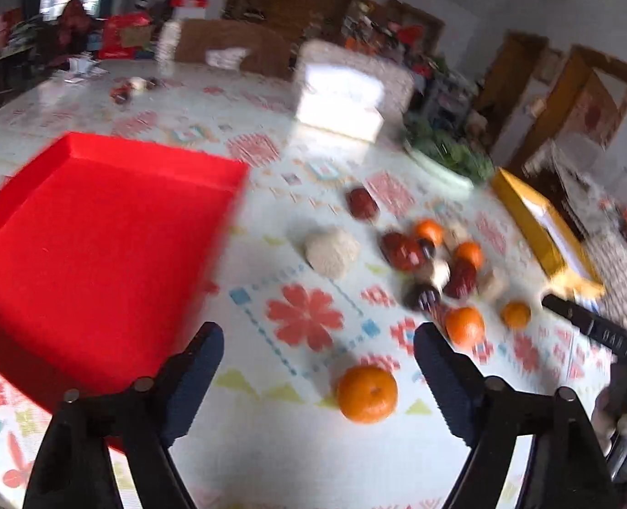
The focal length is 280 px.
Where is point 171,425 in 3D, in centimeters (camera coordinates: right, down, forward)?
(-3.9, 4.7, 6.0)

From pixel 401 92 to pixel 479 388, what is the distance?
40.25 inches

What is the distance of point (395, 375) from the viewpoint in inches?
7.03

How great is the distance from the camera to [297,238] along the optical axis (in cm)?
24.3

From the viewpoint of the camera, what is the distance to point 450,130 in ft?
11.088

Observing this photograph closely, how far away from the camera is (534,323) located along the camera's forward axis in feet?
0.858

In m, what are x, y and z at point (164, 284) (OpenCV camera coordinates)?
(-0.101, 0.020, 0.171)

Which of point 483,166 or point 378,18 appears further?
point 378,18

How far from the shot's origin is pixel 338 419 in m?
0.148

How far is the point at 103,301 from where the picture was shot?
14.5 centimetres

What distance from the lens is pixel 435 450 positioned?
14.3cm

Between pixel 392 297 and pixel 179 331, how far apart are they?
0.546ft

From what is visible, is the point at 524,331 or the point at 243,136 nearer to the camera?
the point at 524,331

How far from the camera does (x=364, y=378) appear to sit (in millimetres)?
140

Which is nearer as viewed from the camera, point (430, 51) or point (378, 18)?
point (378, 18)

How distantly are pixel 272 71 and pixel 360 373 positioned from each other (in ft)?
3.070

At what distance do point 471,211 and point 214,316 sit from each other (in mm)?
411

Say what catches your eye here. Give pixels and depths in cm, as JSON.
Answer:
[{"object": "lower-middle mandarin", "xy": [366, 392], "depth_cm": 13.5}]
